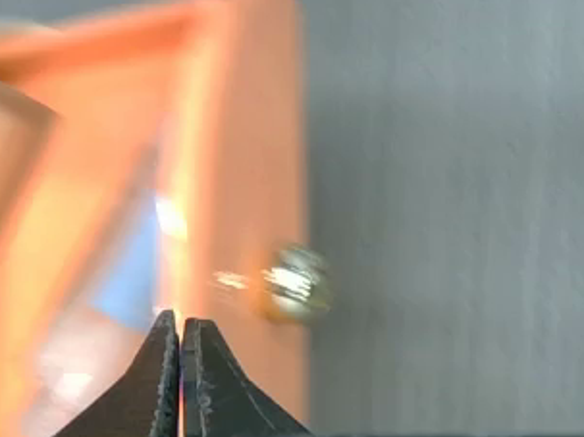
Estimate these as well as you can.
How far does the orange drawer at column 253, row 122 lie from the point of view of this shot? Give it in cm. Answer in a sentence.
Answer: The orange drawer at column 253, row 122 has a depth from the camera of 21.5 cm.
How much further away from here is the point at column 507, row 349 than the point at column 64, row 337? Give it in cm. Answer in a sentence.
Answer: The distance from the camera to the point at column 507, row 349 exceeds that to the point at column 64, row 337 by 15.5 cm.
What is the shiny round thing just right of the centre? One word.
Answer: Knob
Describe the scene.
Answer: An orange, open-topped drawer fills the left side, with a shiny rounded knob on its outer face and a blurry blue patch inside. A plain grey surface covers the right side. The dark tips of a gripper show at the bottom, and the picture is somewhat blurred.
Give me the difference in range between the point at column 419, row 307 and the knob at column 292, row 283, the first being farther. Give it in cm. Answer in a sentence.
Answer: Behind the knob at column 292, row 283, at a greater camera distance, sits the point at column 419, row 307, by 19.3 cm.
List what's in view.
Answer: Orange drawer, shiny knob, grey surface, dark gripper tips
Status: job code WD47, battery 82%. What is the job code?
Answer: The job code is WD47.
